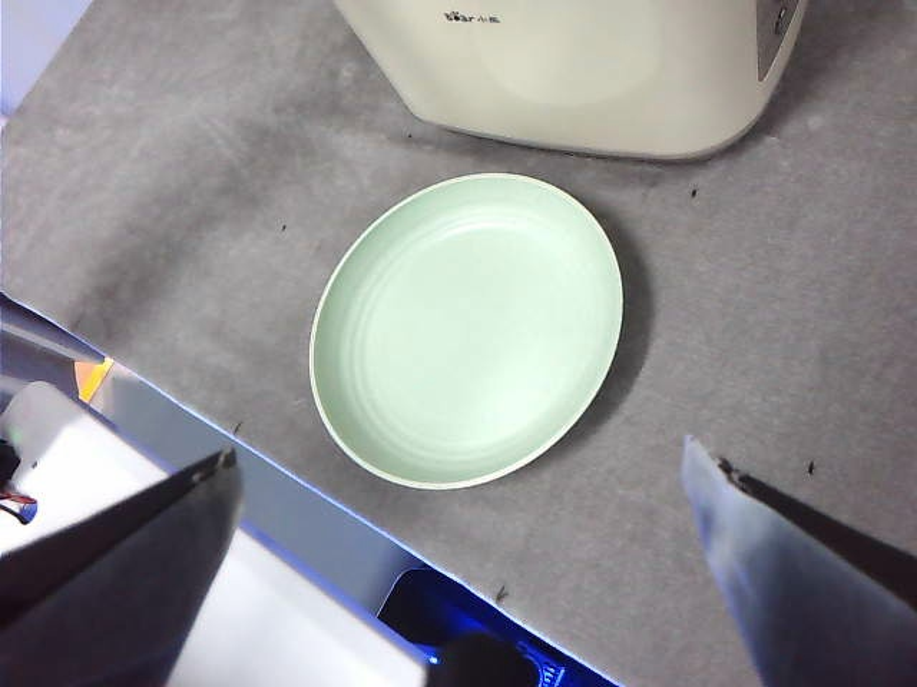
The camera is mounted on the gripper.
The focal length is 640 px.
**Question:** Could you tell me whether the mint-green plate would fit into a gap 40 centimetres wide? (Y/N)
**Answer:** Y.

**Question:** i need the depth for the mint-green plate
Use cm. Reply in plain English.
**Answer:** Its depth is about 39.2 centimetres.

